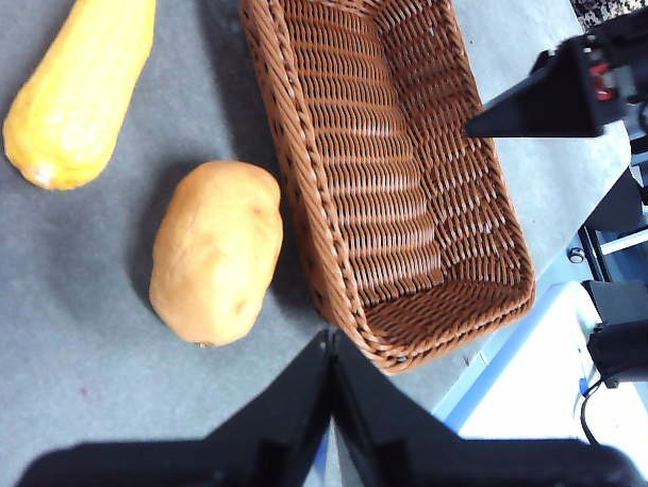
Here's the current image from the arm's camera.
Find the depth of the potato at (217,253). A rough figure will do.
Roughly 0.22 m
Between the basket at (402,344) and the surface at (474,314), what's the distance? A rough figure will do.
Roughly 0.06 m
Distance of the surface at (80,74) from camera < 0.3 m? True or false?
True
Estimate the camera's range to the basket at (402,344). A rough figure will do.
Roughly 0.26 m
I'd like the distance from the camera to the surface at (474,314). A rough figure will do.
Roughly 0.30 m
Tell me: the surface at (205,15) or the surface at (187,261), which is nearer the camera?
The surface at (187,261)
